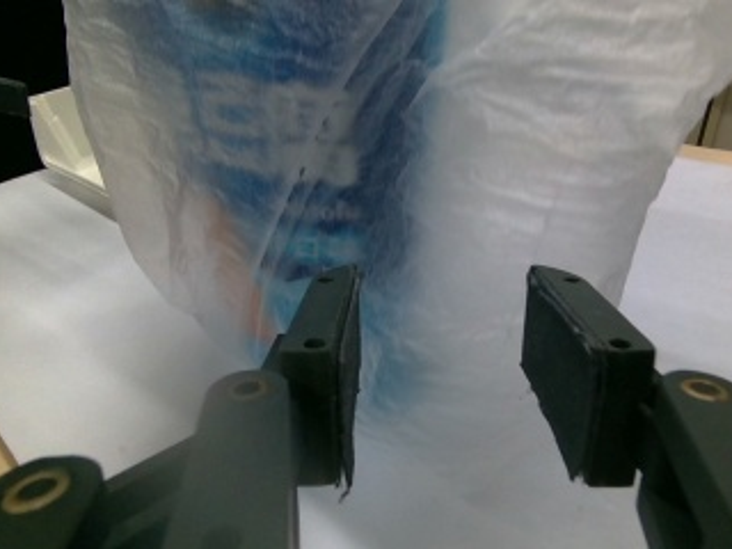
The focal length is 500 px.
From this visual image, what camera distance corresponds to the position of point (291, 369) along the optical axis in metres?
0.074

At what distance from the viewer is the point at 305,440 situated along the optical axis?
0.077m

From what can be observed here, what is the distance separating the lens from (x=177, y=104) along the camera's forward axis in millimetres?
205

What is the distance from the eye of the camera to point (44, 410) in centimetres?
28.9

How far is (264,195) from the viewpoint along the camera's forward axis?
0.644ft

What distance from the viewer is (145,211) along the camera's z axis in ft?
0.807

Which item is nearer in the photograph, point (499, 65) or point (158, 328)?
point (499, 65)

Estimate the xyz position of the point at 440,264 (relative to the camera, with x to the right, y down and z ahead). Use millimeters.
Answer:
(23, -3, 153)

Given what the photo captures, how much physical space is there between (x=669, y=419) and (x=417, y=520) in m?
0.169

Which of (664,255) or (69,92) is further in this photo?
(69,92)

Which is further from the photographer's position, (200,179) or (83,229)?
(83,229)

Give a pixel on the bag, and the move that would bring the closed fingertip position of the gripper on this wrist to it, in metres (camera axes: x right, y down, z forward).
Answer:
(554, 172), offset (0.032, -0.032, 0.012)

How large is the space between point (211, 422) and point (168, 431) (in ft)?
0.736

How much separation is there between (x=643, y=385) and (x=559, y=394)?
17 mm

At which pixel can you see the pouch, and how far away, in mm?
(259, 104), 178 mm

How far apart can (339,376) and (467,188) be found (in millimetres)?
80

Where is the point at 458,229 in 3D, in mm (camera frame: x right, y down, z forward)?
(27, -13, 143)

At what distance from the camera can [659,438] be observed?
0.204 feet

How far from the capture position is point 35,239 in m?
0.453
